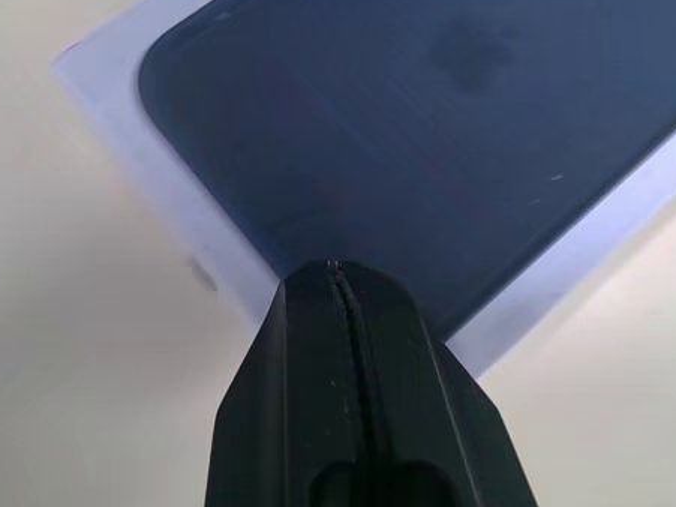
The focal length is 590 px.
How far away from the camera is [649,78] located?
4.70 inches

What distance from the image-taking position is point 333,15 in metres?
0.11

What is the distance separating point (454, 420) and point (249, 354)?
2.5cm

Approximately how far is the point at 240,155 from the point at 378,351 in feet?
0.15

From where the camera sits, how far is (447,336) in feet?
0.34

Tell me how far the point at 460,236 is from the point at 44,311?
79 mm

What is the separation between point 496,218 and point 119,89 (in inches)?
2.77

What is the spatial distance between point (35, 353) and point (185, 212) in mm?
44

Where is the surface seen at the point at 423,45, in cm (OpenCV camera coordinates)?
(1.6, -3.8, 11.0)

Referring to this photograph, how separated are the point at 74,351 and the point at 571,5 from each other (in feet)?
0.39

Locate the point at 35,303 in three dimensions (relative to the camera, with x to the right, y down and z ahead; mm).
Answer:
(-59, 10, 109)

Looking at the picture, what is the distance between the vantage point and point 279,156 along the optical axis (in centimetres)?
10.0

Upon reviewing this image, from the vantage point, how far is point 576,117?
114 millimetres

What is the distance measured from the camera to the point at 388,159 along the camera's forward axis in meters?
0.10

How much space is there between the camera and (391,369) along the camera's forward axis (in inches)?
2.61

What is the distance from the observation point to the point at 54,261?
4.30 inches

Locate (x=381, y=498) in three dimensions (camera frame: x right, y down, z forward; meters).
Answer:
(0.004, 0.025, 0.061)

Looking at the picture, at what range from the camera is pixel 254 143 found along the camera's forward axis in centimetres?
9.9
